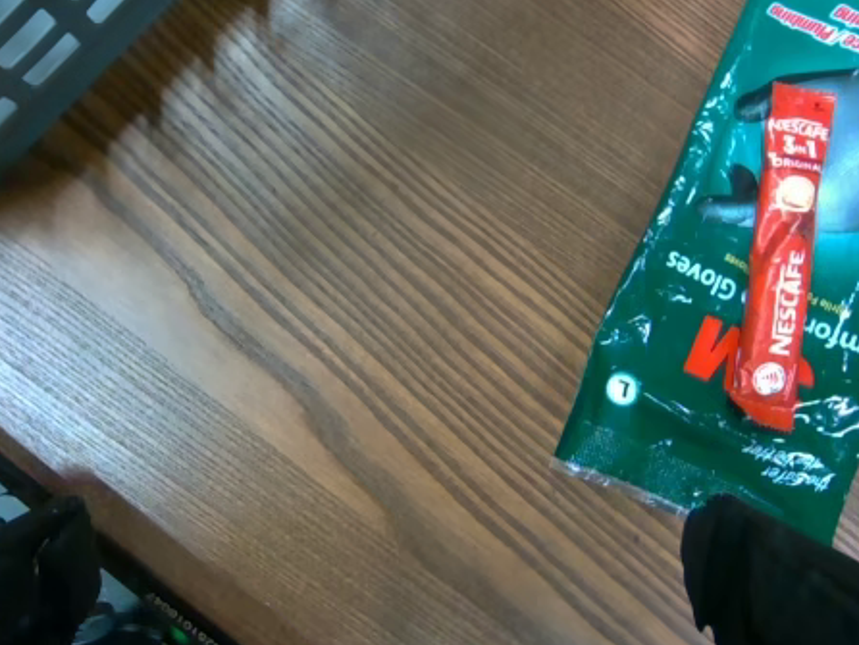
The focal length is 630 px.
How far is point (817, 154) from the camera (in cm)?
28.3
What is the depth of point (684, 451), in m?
0.28
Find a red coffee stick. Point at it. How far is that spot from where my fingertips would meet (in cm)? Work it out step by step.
Where the fingertips would meet: at (394, 530), depth: about 9.5 cm
Red coffee stick: at (804, 106), depth: about 28.6 cm
Forward = object depth - fingertip depth = 28.6 - 9.5 = 19.1 cm
Right of the fingertips: about 18.7 cm
Down from the fingertips: about -12.7 cm
Distance = sqrt(forward^2 + right^2 + down^2) = sqrt(19.1^2 + 18.7^2 + (-12.7)^2) = 29.6 cm
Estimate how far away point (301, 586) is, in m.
0.29
